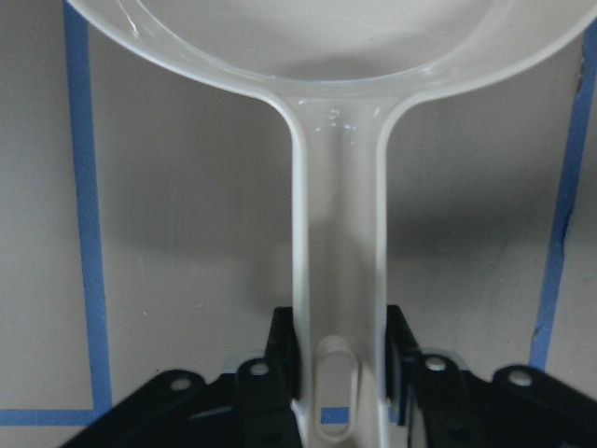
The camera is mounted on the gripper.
pixel (362, 137) depth estimate:
160 mm
range pixel (84, 259) to pixel (492, 227):
206 mm
pixel (343, 221) camera distance:
162 mm
farther one between pixel (35, 132) and pixel (559, 421):
pixel (35, 132)
